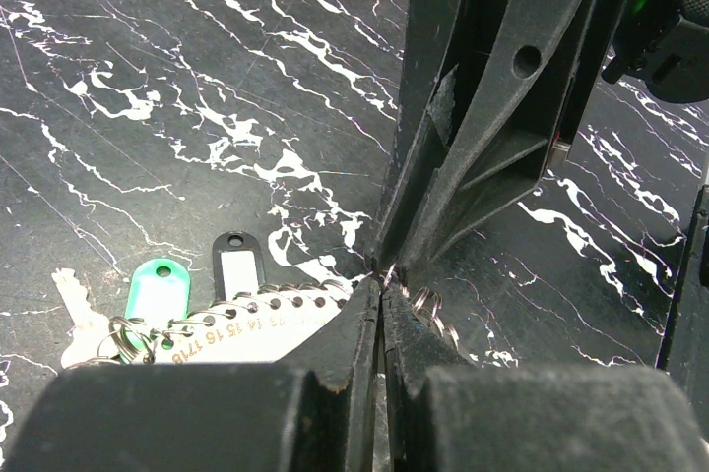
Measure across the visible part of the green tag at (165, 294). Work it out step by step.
Physical size ≈ 2.3 cm
Endpoints: (130, 288), (188, 299)
Size in pixels = sqrt((188 - 130)^2 + (299 - 288)^2) = 59 px
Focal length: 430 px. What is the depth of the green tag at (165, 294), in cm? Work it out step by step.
Depth = focal length * physical size / size in pixels = 430 * 2.3 / 59 = 16.8 cm
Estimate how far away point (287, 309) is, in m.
0.15
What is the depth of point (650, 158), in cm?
38.8
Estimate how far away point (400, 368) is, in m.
0.07
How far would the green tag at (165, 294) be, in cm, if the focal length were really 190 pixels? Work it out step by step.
Depth = focal length * physical size / size in pixels = 190 * 2.3 / 59 = 7.4 cm
